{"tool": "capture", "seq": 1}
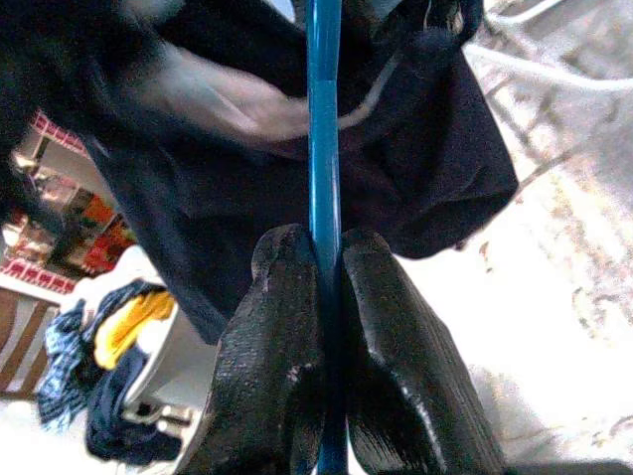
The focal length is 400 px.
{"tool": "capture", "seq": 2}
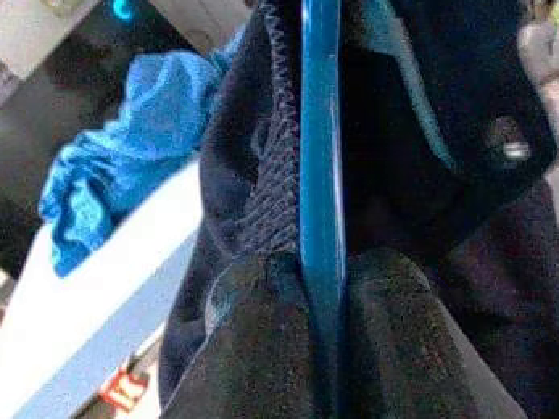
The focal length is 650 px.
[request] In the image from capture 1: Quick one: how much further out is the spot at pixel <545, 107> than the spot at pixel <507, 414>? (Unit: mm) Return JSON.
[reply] {"value_mm": 231}
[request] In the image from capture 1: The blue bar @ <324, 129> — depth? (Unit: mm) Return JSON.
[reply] {"value_mm": 99}
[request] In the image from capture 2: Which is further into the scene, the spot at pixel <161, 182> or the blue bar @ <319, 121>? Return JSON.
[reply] {"value": "spot at pixel <161, 182>"}
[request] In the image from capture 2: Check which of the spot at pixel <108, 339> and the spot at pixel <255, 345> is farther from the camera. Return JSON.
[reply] {"value": "spot at pixel <108, 339>"}
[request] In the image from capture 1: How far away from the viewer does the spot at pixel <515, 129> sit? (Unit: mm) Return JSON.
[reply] {"value_mm": 1067}
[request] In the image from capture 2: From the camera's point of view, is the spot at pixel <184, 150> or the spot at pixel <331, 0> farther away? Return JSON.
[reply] {"value": "spot at pixel <184, 150>"}
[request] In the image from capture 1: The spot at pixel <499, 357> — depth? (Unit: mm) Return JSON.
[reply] {"value_mm": 845}
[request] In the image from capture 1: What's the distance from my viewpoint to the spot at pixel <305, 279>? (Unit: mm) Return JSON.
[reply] {"value_mm": 70}
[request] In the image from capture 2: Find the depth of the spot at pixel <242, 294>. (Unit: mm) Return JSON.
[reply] {"value_mm": 79}
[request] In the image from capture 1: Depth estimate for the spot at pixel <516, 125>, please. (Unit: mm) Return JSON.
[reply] {"value_mm": 1069}
